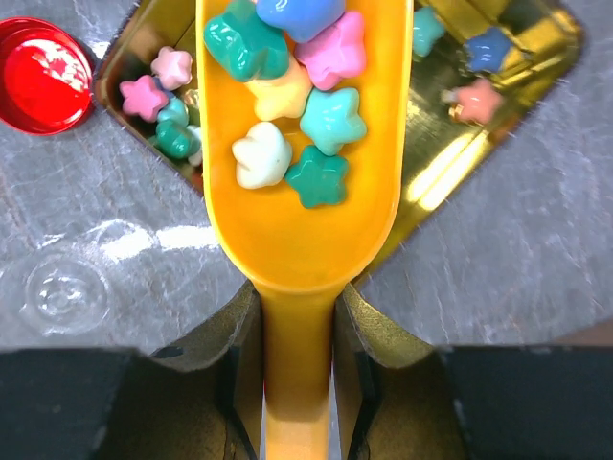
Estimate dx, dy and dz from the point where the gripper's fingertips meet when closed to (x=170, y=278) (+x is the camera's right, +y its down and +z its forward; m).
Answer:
(-0.093, 0.013, 0.115)

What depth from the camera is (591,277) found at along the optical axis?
296 mm

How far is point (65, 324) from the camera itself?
0.866 feet

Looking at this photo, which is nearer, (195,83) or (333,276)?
(333,276)

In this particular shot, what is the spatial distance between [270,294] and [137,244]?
18.1 cm

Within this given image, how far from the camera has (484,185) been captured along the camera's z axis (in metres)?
0.271

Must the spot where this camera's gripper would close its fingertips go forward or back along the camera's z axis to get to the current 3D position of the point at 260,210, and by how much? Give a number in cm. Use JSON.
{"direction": "back", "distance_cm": 2.6}

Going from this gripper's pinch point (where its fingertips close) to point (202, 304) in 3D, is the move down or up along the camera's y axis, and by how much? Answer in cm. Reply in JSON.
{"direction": "down", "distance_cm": 3.2}

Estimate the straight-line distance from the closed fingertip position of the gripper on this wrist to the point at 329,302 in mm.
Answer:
38

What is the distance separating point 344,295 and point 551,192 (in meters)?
0.240

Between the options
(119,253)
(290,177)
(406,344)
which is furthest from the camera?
(119,253)

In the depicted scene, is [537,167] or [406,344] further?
[537,167]

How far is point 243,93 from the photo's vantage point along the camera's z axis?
0.363 ft

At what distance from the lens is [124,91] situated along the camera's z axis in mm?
199

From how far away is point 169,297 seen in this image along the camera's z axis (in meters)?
0.267

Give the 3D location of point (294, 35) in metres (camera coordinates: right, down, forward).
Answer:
(-0.003, -0.052, 0.100)

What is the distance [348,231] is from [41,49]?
0.228m

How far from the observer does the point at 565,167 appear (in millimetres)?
274

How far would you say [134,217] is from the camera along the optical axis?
25.3 cm

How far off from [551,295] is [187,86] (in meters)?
0.310

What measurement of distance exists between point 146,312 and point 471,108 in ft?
0.816

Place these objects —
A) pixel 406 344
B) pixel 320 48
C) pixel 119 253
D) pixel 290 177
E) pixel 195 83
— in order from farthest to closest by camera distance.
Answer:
pixel 119 253
pixel 195 83
pixel 290 177
pixel 320 48
pixel 406 344

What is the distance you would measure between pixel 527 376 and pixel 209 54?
0.100m

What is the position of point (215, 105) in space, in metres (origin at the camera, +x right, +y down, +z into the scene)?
(-0.025, -0.035, 0.105)

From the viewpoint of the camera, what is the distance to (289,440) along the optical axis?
0.423 ft

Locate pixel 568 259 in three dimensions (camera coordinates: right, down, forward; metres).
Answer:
(0.207, 0.022, 0.291)

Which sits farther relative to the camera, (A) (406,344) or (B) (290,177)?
(B) (290,177)
